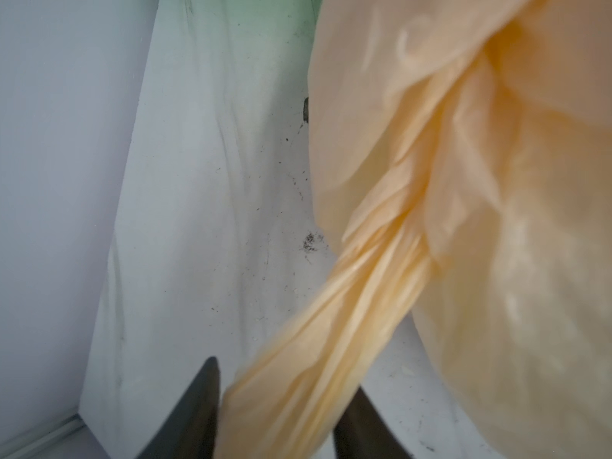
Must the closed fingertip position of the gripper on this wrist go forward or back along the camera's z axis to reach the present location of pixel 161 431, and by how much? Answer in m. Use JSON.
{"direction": "back", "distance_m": 0.033}

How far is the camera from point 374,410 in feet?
0.237

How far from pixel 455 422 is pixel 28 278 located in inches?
19.49

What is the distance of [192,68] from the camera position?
30.3 cm

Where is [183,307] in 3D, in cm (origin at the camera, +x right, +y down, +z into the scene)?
(-15.5, 9.1, 30.9)

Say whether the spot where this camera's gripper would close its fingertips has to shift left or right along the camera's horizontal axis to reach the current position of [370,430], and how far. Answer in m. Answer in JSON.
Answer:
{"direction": "right", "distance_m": 0.027}

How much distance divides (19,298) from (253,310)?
0.328 metres

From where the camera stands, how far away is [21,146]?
26.3 cm

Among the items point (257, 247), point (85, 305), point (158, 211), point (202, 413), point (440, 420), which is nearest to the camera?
point (202, 413)

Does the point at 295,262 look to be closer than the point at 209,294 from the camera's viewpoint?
Yes

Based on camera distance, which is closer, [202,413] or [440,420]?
[202,413]

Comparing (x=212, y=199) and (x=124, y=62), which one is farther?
(x=124, y=62)

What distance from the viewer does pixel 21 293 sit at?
30.3 cm

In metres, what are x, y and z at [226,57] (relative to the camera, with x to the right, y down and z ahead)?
(-0.092, -0.183, 0.283)

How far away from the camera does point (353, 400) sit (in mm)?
75

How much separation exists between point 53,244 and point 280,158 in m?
0.340

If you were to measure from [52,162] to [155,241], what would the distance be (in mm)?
156

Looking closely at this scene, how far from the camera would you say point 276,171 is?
0.259 m

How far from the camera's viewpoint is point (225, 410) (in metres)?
0.079

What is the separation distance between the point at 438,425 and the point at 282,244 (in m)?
0.179

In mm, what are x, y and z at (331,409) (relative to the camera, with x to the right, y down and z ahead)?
(7, 49, 78)

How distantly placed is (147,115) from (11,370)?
1.271ft

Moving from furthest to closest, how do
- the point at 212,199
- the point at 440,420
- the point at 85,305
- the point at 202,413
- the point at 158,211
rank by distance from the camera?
the point at 85,305
the point at 158,211
the point at 212,199
the point at 440,420
the point at 202,413

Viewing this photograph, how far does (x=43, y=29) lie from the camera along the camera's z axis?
0.252 meters

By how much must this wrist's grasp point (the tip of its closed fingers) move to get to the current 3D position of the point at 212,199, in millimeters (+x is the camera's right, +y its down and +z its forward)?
(-99, -82, 197)

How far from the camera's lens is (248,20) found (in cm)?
27.2

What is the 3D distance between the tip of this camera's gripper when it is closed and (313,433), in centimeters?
2.3
